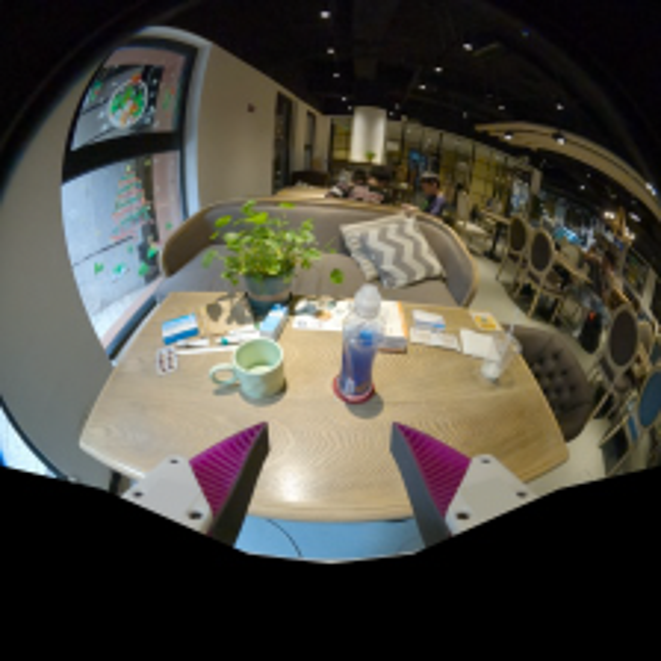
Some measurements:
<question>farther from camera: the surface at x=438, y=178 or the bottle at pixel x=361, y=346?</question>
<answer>The surface at x=438, y=178.</answer>
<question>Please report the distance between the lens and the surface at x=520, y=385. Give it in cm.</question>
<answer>About 55.6 cm.</answer>
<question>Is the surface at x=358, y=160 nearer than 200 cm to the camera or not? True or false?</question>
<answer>False.</answer>
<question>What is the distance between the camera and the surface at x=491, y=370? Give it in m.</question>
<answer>About 0.565 m.</answer>
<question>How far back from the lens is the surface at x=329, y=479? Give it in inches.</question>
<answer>About 14.7 in.</answer>
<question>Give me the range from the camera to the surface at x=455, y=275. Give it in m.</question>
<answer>About 1.356 m.</answer>
